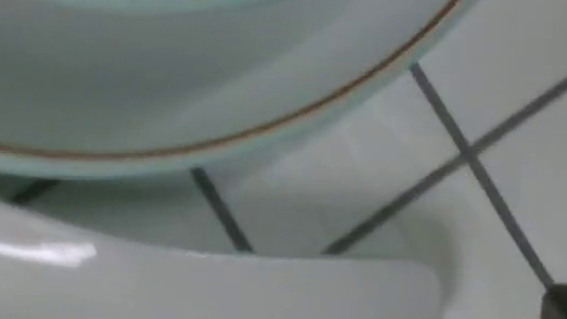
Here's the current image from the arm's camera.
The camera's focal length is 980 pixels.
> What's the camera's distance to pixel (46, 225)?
17.9cm
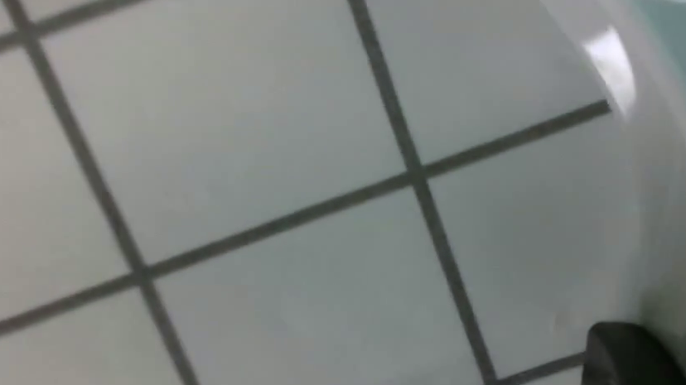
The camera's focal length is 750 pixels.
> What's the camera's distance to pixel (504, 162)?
11.6cm
